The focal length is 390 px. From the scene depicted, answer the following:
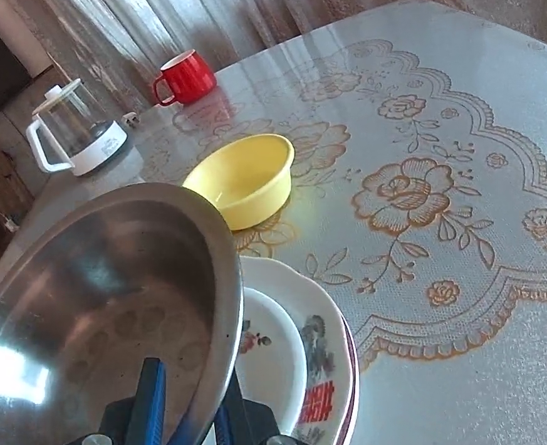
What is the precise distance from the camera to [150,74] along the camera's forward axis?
177.1 centimetres

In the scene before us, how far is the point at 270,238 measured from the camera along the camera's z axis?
326 mm

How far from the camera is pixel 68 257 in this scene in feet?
0.635

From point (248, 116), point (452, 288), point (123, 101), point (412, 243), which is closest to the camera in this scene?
point (452, 288)

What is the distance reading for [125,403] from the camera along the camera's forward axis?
0.089 metres

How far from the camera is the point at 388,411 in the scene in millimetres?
182

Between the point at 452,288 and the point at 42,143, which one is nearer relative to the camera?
the point at 452,288

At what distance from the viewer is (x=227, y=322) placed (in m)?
0.114

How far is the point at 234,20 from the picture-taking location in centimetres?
165.1

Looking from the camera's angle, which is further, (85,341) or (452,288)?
(452,288)

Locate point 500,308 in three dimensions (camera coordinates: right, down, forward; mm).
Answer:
(139, 45, 198)

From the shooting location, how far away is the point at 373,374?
0.662 feet

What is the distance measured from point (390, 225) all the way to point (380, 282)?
2.10 inches

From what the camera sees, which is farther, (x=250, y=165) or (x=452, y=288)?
(x=250, y=165)

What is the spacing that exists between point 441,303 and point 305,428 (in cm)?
11.6

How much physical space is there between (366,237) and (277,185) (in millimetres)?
88

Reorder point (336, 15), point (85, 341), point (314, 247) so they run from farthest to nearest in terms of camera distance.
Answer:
point (336, 15), point (314, 247), point (85, 341)

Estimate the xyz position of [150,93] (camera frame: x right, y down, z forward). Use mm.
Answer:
(-600, -677, 1829)

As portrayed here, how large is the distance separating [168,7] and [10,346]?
179.6cm

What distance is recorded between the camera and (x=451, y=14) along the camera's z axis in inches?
22.80

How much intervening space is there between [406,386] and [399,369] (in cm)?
1.1

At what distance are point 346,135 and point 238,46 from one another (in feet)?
5.053

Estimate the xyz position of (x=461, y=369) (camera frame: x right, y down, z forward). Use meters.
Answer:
(0.107, 0.074, 0.183)
